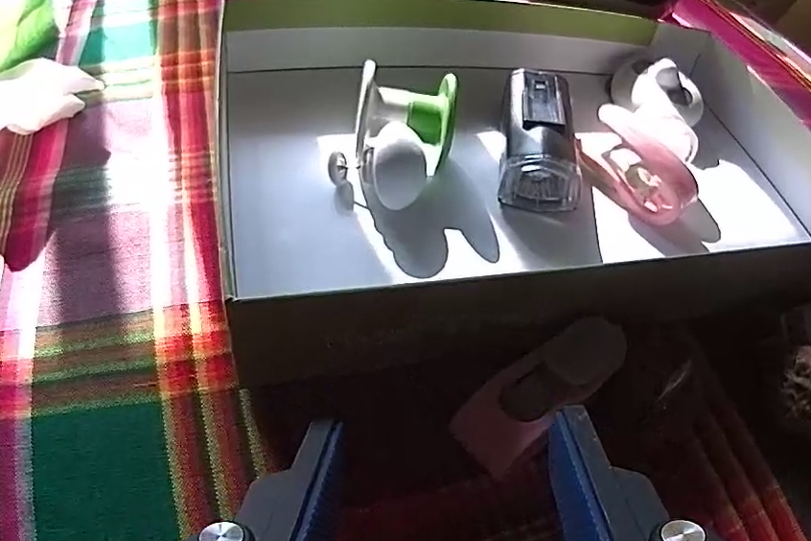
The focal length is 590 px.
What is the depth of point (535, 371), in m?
0.136
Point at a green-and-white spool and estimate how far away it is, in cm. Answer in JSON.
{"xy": [406, 114], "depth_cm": 18.4}
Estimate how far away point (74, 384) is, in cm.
12.8
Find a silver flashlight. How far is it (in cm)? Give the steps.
Position in the image: (538, 152)
Edges: (506, 138), (574, 145)
Size in the image = sqrt((574 - 506)^2 + (145 - 138)^2) = 68 px
Physical size ≈ 2.3 cm
Distance from the camera = focal length * physical size / size in the image = 590 * 2.3 / 68 = 20.0 cm
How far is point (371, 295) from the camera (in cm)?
12.0
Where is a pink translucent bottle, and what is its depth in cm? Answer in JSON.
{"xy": [646, 181], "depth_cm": 20.1}
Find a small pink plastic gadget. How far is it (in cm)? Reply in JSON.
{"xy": [536, 392], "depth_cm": 13.3}
